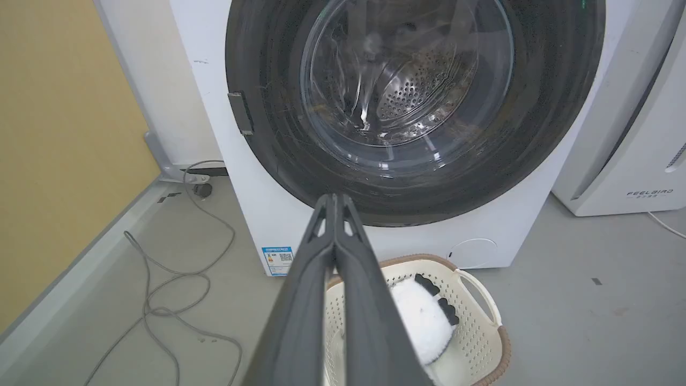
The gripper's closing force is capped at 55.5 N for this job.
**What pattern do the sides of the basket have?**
The basket's sides are dotted with small holes.

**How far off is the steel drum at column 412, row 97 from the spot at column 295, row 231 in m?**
Measured in 3D, the distance from the spot at column 295, row 231 to the steel drum at column 412, row 97 is 0.352 meters.

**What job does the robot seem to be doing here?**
Loading or unloading laundry

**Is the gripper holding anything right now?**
No, the gripper's fingers look closed with nothing held between them.

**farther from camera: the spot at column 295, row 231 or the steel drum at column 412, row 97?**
In this photo, of the spot at column 295, row 231 and the steel drum at column 412, row 97, the more distant one is the spot at column 295, row 231.

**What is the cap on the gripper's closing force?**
55.5 N

